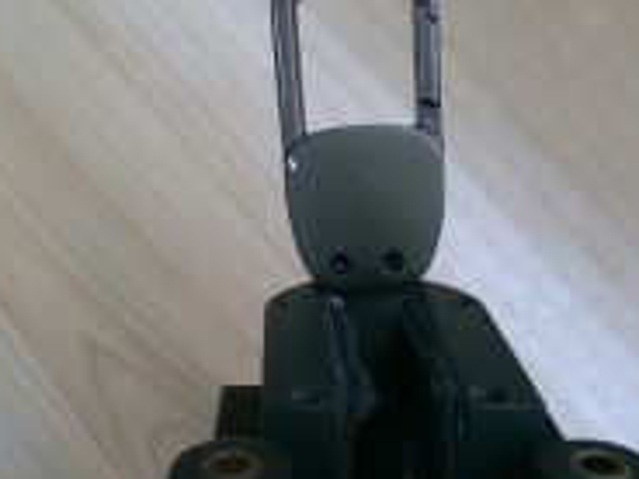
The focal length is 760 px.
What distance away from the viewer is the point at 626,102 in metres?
0.22

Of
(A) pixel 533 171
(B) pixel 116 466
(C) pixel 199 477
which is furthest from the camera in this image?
(A) pixel 533 171

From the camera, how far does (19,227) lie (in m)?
0.21

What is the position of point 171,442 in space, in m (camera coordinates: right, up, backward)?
(-0.040, -0.055, -0.198)

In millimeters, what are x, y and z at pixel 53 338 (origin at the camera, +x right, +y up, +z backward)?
(-72, -27, -202)

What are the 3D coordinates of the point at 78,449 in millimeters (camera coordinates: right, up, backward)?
(-64, -56, -196)

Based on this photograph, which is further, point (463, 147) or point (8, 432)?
point (463, 147)

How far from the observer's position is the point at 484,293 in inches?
8.28

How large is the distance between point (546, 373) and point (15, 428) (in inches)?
5.70

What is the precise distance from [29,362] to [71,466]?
3.0cm

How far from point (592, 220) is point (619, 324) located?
0.03 metres

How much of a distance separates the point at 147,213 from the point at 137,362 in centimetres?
4.1

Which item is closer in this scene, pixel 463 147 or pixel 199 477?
pixel 199 477

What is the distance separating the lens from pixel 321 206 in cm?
8.0

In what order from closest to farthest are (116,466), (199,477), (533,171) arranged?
(199,477) → (116,466) → (533,171)

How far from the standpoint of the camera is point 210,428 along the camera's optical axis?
7.85 inches

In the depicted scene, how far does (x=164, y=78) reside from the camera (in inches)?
8.58

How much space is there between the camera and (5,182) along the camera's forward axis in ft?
0.69

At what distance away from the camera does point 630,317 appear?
0.691 feet

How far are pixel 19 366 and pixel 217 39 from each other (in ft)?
0.35

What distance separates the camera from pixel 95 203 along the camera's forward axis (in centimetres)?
21.0

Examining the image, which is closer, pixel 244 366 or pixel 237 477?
pixel 237 477

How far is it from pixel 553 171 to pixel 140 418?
0.13m
